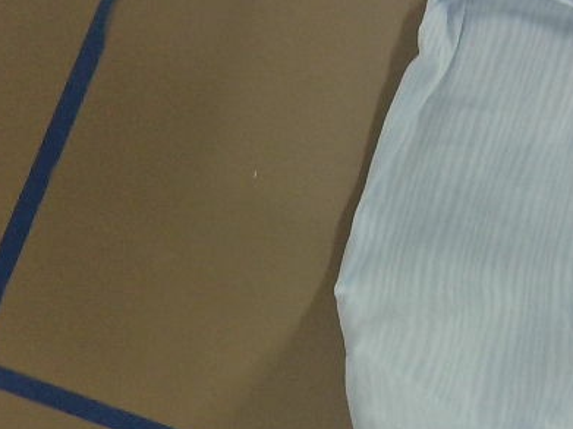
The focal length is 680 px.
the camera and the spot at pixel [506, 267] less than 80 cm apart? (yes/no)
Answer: yes
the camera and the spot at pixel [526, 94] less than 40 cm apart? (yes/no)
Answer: yes
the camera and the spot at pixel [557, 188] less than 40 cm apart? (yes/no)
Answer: yes
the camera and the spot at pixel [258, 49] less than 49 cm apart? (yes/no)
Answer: yes
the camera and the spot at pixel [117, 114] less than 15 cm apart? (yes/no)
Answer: no
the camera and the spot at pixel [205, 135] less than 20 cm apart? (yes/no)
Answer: no
